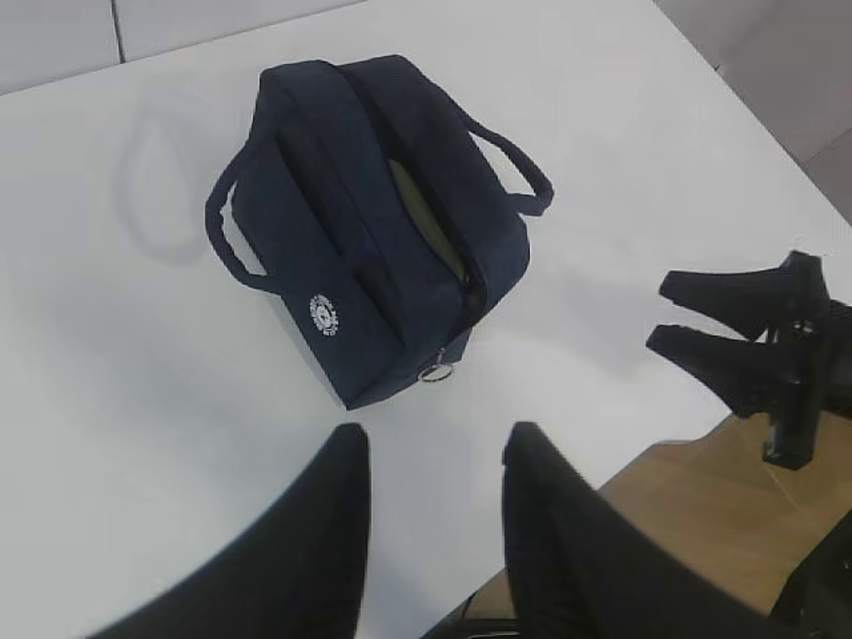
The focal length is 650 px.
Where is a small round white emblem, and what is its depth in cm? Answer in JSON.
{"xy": [325, 314], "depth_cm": 50.4}
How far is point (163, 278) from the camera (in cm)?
56.0
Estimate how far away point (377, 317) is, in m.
0.466
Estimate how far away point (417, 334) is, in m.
0.461
